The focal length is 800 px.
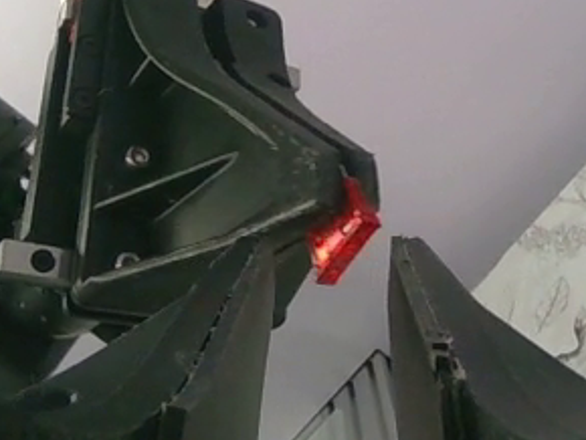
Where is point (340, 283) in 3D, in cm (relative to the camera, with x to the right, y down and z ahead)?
(4.6, 5.9, 75.8)

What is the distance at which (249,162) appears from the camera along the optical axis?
17.3 cm

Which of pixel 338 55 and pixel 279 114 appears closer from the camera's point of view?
pixel 279 114

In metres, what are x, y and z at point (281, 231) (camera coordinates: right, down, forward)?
(-0.002, 0.002, 0.160)

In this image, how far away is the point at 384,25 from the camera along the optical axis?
703 millimetres

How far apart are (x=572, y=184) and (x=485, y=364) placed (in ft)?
2.16

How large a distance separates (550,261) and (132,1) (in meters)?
0.51

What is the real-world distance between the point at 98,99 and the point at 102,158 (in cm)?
2.0

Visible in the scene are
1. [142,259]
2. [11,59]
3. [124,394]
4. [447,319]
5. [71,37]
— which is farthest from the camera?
[11,59]

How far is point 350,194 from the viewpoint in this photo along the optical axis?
14.9 cm

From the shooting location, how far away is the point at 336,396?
2.567 feet

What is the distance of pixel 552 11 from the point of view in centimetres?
69.5

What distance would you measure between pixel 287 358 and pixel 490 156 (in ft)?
0.90

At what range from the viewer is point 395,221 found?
0.76 meters

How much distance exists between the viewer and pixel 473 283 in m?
0.78

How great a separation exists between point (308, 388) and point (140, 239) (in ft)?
2.00

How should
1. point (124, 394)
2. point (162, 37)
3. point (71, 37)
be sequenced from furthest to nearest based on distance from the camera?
point (71, 37) → point (162, 37) → point (124, 394)

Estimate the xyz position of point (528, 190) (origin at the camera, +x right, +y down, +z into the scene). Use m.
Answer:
(0.226, -0.028, 0.750)

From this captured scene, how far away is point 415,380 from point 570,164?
2.267 ft

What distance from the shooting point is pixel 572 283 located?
60.5cm

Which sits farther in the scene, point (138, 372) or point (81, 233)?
point (81, 233)

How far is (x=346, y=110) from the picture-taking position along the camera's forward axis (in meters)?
0.73

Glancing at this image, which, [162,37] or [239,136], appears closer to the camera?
[239,136]
